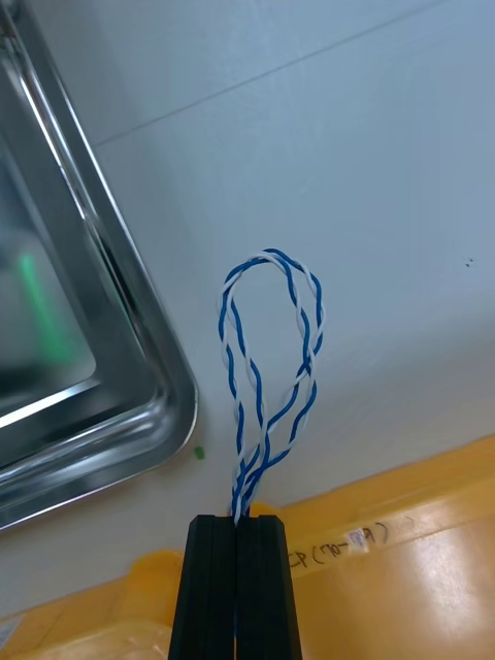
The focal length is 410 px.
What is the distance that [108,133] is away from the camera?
0.236 meters

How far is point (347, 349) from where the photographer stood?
238mm

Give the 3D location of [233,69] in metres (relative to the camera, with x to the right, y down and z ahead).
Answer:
(-0.003, -0.148, 0.229)

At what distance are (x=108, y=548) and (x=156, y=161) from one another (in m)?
0.240

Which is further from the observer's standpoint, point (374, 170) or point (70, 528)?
point (70, 528)

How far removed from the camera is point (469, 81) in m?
0.223

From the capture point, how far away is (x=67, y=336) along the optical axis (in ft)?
0.810

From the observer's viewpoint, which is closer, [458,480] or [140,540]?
[458,480]

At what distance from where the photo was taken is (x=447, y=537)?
0.240 metres

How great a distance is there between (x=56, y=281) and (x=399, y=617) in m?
0.292

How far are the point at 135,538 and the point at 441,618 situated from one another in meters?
0.193

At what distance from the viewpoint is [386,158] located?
0.750 ft

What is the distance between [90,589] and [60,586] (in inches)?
0.84

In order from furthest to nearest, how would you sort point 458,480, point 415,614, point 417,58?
point 415,614, point 417,58, point 458,480

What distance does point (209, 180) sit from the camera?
23.5 centimetres

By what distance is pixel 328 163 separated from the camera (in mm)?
231

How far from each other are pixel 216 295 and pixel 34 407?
13.3 cm

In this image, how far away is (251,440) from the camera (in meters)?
0.246

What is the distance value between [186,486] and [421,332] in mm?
168

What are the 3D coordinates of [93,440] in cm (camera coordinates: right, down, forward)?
(-8.8, 6.7, 24.5)

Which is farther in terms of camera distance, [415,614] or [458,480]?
[415,614]

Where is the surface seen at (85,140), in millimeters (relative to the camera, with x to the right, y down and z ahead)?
(-88, -108, 231)

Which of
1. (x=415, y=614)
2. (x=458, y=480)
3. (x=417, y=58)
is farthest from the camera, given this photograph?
(x=415, y=614)
